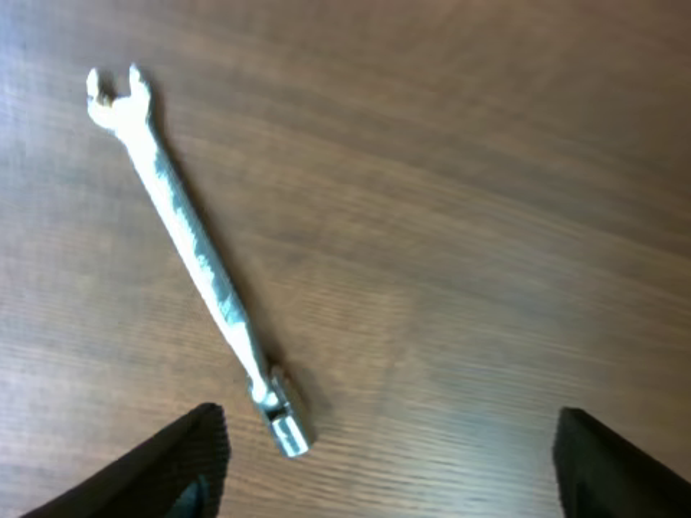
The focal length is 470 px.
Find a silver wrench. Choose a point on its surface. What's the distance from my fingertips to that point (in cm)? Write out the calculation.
Where the fingertips would meet: at (389, 428), depth ≈ 9.5 cm
Silver wrench: at (121, 114), depth ≈ 15.8 cm
Ahead = object depth - fingertip depth = 15.8 - 9.5 = 6.3 cm
Right of the fingertips ≈ -9.1 cm
Down from the fingertips ≈ -8.4 cm
Straight-line distance = √(ahead² + right² + down²) = √(6.3² + (-9.1)² + (-8.4)²) = 13.9 cm
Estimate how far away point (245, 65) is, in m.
0.161
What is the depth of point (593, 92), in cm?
18.0
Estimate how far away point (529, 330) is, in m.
0.197
